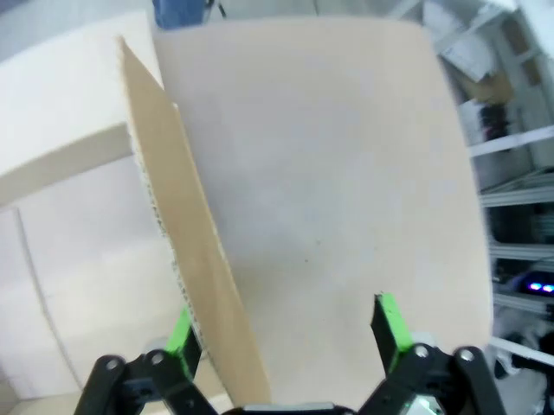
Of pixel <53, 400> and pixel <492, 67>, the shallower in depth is pixel <53, 400>.
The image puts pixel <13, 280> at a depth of 28 cm.
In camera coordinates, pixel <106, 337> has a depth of 30 cm.
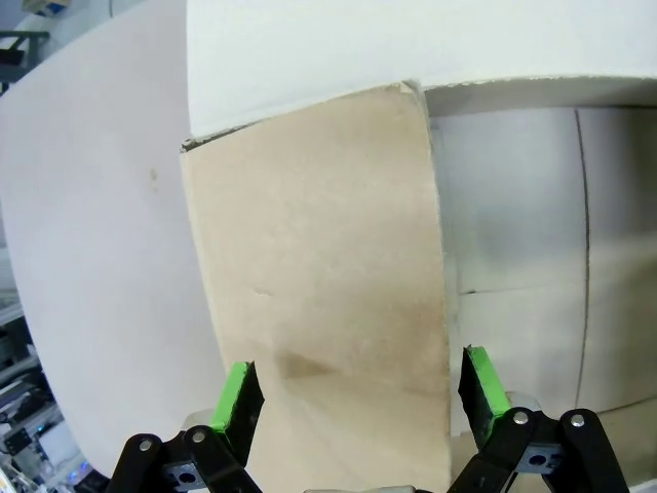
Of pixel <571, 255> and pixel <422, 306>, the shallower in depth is pixel <422, 306>.
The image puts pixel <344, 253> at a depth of 12 cm.
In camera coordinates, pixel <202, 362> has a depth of 32 cm.
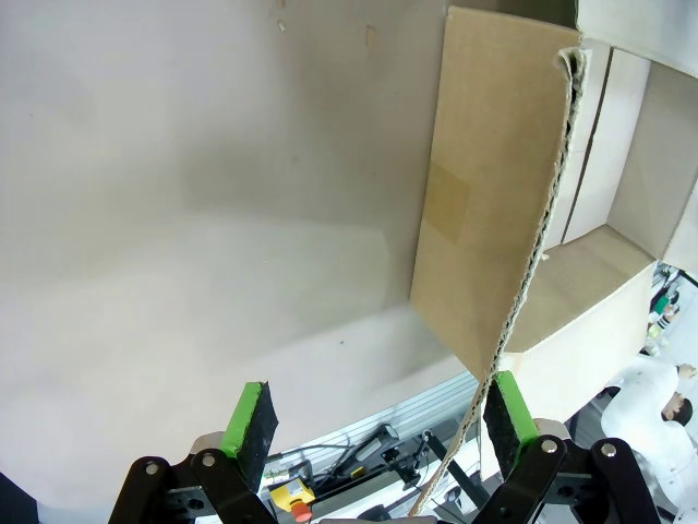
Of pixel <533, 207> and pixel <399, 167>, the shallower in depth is pixel <533, 207>.
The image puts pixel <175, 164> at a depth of 19 cm.
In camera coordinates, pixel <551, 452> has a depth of 8 cm.
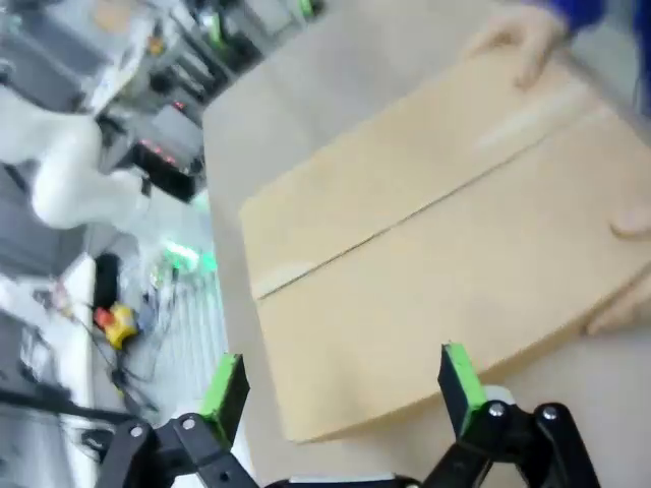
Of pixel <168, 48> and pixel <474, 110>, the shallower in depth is pixel <474, 110>.
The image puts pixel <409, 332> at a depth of 24 cm.
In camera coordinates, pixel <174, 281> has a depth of 73 cm.
